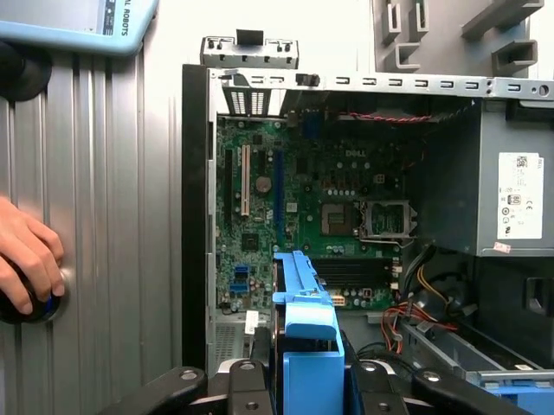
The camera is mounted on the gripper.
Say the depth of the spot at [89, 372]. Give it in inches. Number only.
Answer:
17.4
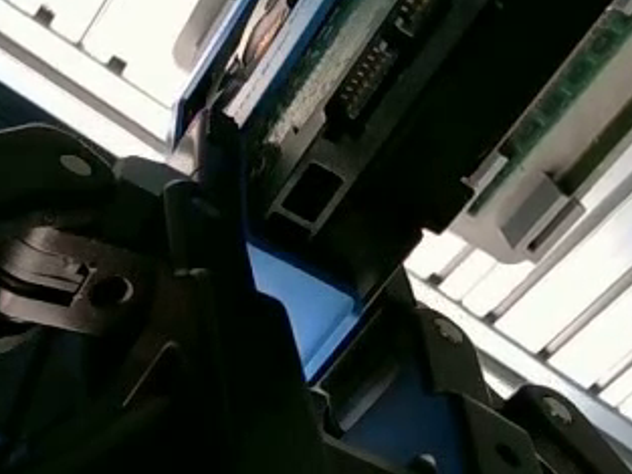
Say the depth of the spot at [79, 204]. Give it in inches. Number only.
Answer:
4.2
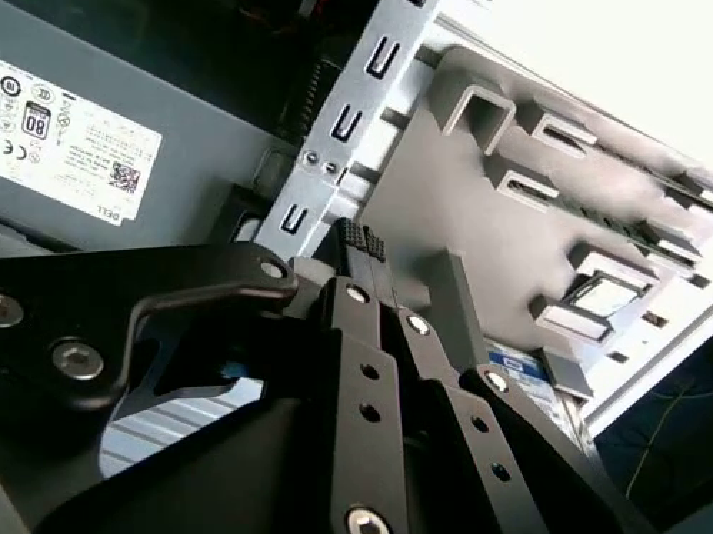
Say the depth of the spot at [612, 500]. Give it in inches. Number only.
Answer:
3.8
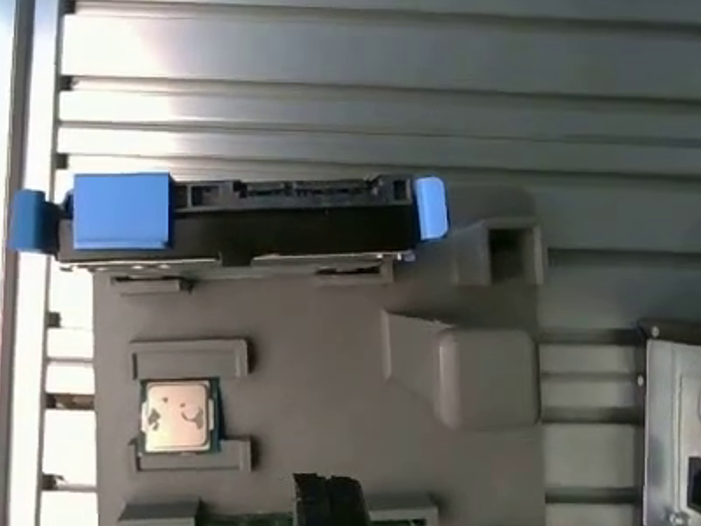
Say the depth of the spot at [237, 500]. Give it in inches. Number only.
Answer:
13.1
